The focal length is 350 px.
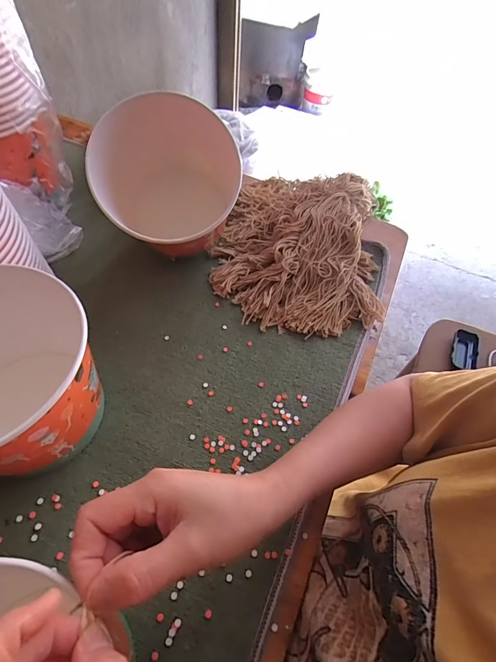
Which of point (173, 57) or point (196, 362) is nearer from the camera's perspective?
point (196, 362)

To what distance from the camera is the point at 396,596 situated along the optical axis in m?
0.22

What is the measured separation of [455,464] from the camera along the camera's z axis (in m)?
0.24

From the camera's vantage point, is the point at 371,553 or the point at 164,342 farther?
the point at 164,342

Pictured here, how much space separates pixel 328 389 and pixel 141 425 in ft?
0.70

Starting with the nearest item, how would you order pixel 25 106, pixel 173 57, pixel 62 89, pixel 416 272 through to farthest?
pixel 25 106 → pixel 62 89 → pixel 173 57 → pixel 416 272

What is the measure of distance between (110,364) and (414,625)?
0.35 meters

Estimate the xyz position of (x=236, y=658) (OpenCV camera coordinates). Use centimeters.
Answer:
(-0.9, 26.1, 28.2)

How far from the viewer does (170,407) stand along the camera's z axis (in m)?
0.39

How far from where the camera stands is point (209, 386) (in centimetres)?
40.5

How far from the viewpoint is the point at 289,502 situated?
0.24m

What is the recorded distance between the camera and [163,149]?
1.469 feet

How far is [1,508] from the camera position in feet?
1.07

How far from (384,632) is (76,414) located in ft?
0.90

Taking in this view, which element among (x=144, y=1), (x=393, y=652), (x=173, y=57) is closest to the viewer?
(x=393, y=652)

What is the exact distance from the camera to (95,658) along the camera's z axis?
16.1cm

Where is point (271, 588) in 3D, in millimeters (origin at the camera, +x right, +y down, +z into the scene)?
(20, 225, 310)

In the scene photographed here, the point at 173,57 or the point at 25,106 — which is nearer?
the point at 25,106

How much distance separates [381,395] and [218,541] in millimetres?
217

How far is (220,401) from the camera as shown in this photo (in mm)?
398

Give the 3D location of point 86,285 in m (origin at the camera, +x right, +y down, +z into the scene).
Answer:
(-0.217, -0.061, 0.476)

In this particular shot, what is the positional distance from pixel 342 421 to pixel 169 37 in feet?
4.41

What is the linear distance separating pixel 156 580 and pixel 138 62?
1.33 meters
